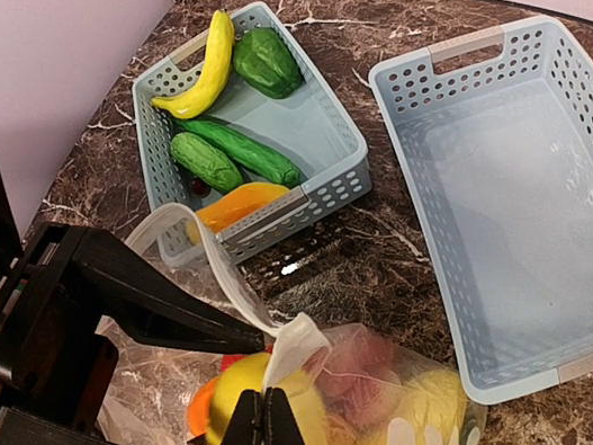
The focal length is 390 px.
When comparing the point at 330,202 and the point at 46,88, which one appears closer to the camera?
the point at 330,202

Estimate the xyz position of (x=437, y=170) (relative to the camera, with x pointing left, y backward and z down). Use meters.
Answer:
(-0.140, -0.363, -0.050)

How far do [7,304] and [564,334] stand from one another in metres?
0.376

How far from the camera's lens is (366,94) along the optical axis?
1.410ft

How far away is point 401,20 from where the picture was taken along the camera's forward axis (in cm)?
45.4

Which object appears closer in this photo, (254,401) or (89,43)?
(254,401)

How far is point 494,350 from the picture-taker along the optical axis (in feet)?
0.938

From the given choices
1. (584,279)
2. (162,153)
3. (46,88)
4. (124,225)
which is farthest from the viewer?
(46,88)

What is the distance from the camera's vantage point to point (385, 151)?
394 millimetres

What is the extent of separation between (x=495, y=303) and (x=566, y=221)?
0.105 m

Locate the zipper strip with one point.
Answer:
(203, 242)

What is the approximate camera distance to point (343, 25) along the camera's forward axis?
0.486 meters

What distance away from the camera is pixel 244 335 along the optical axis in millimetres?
139

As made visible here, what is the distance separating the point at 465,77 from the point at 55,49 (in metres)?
0.659

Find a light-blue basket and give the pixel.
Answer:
[353,177]

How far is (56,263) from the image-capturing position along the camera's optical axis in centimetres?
12.4

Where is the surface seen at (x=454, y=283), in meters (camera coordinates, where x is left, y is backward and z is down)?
(-0.140, -0.321, 0.054)

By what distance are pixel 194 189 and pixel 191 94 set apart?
0.122 metres

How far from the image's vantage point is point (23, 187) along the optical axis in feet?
1.889
